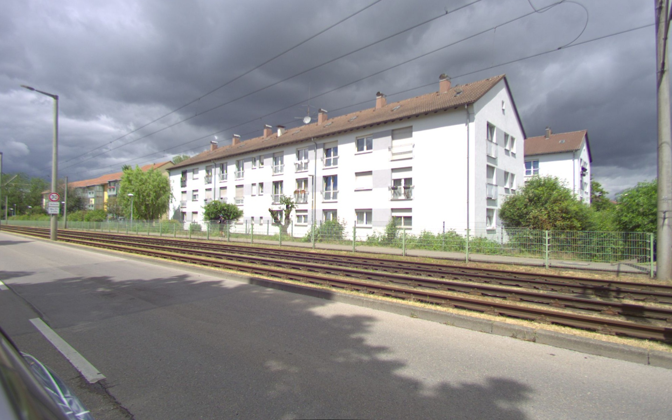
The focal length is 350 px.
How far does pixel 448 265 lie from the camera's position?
40.0 ft

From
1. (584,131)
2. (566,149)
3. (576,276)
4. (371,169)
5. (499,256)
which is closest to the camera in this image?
(576,276)

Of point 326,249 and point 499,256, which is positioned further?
point 326,249

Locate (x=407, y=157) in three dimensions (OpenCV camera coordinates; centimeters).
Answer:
(530, -345, 2401)

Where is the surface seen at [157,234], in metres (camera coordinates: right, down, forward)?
(-17.18, 2.50, 34.67)

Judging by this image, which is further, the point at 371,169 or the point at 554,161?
the point at 554,161

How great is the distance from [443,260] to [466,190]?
9.74 metres

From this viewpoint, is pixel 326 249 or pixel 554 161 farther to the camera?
pixel 554 161

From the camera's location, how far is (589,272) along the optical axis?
10.0m

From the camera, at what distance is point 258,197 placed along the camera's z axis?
35.7 metres

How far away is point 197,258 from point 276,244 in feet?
17.5

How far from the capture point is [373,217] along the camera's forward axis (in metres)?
25.6

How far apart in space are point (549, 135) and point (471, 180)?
37.1 metres

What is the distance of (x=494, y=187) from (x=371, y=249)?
37.3 feet

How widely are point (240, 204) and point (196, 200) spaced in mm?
10461

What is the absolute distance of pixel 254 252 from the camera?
16.9 m

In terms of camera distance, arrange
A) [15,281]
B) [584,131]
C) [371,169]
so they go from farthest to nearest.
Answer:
1. [584,131]
2. [371,169]
3. [15,281]

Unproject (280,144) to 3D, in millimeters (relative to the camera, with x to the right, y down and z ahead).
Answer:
(-4740, -5855, 32780)

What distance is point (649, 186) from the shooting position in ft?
44.0

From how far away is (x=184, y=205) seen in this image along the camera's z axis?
46984 millimetres

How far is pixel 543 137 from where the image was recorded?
49.8 m

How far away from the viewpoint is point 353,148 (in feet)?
89.5

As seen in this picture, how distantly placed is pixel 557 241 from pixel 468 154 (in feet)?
28.1
